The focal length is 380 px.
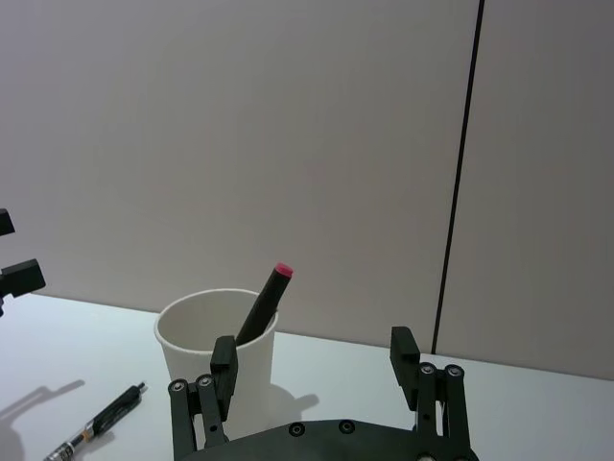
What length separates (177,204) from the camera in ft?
1.41

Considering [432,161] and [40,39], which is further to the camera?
[40,39]

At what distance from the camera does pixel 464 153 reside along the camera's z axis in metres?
0.33

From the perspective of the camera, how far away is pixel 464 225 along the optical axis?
1.164 ft

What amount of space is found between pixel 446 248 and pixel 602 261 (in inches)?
5.17

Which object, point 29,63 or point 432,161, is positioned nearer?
point 432,161

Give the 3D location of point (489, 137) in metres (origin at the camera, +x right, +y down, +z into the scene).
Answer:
(0.160, -0.080, 0.323)

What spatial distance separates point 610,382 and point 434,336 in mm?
162

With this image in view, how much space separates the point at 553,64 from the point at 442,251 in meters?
0.18

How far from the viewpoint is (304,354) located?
0.41m

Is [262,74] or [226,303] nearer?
[226,303]

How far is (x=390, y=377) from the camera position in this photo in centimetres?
37.9

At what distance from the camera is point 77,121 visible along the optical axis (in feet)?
1.40

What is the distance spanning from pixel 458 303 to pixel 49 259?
522mm

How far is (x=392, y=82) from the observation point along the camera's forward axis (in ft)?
1.08

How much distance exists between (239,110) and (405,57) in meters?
0.16

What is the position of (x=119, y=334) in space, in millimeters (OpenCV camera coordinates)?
(-219, 123, 446)

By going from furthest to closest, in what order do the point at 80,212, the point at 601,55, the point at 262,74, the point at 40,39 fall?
the point at 80,212 → the point at 40,39 → the point at 262,74 → the point at 601,55

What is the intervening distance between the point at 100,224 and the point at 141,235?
0.195ft

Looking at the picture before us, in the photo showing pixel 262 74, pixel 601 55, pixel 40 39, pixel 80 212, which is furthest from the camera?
pixel 80 212

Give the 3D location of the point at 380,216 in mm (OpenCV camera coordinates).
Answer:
(75, -14, 374)

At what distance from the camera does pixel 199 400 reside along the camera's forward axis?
0.14 metres

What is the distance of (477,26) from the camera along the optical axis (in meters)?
0.30
